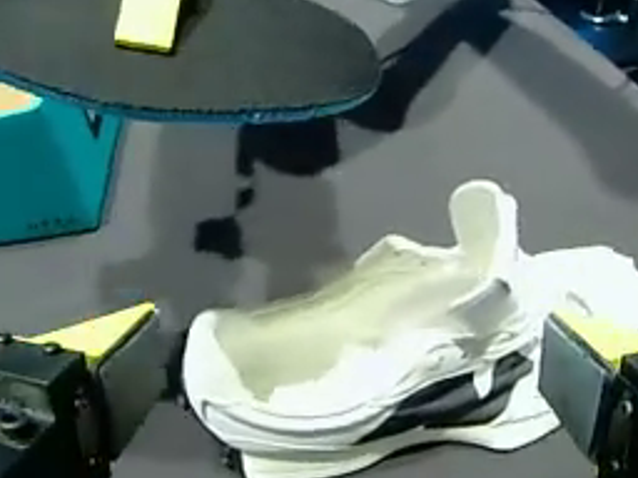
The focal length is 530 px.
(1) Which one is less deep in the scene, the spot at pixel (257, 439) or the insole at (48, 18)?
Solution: The insole at (48, 18).
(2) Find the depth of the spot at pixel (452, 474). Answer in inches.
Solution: Approximately 12in.
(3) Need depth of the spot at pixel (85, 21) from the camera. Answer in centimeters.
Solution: Approximately 17cm.
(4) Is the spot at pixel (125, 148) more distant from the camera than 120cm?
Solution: No.
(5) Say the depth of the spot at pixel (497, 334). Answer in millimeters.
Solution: Approximately 245mm.
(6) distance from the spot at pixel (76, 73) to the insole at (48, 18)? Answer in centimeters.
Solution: Approximately 3cm.
